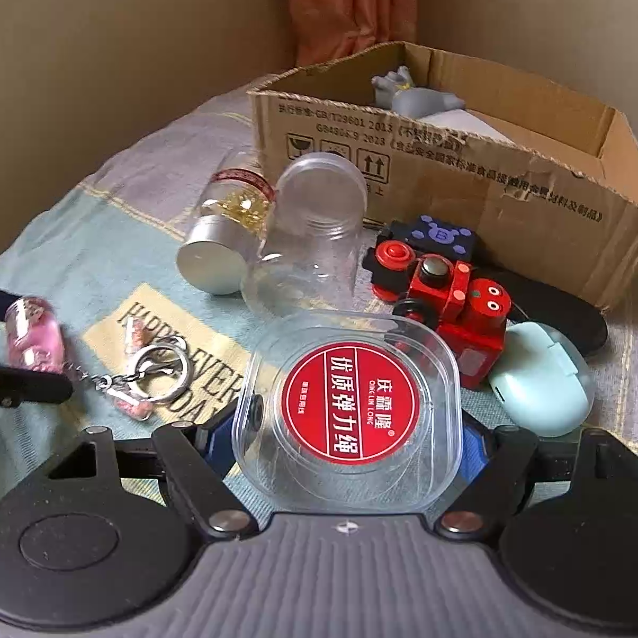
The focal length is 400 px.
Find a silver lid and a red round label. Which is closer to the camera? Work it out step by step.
Silver lid: at (215, 256), depth ≈ 18.5 cm
Red round label: at (350, 402), depth ≈ 11.5 cm
Depths: 11.5 < 18.5
Answer: red round label
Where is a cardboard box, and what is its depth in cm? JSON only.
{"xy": [565, 208], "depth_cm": 17.4}
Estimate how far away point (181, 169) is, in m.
0.29
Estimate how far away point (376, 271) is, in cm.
19.9
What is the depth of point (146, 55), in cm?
45.2
